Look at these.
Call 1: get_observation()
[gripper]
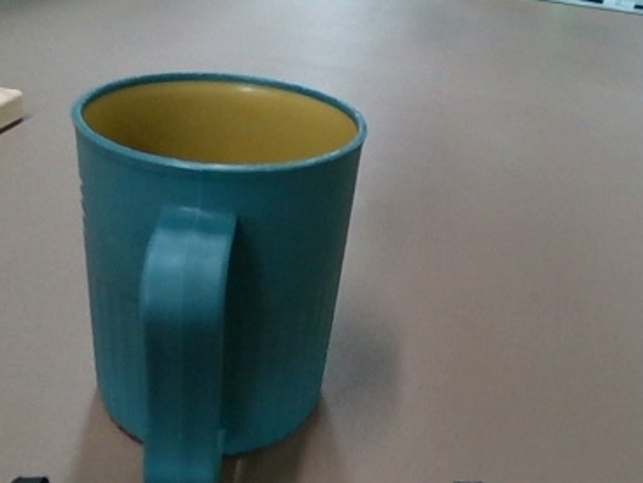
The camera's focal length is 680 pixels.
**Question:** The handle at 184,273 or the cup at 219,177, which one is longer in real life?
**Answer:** The cup.

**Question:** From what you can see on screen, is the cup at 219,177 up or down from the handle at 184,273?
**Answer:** Up.

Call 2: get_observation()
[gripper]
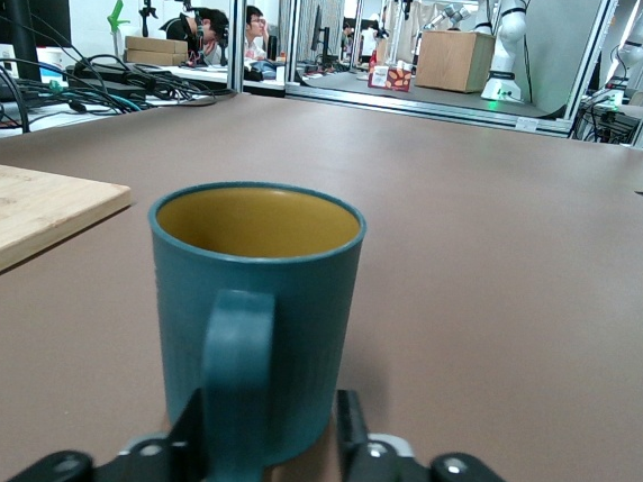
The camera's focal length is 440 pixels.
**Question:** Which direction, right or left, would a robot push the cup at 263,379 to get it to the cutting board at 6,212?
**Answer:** Left.

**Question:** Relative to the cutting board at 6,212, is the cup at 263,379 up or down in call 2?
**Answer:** Down.

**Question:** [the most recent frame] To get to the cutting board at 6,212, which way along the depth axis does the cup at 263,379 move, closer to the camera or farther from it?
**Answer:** Farther.

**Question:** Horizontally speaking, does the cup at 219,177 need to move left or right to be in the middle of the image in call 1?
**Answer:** Right.

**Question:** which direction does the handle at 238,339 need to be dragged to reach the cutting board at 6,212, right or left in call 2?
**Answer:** Left.

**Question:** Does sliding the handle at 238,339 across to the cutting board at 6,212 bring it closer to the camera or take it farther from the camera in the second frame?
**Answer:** Farther.

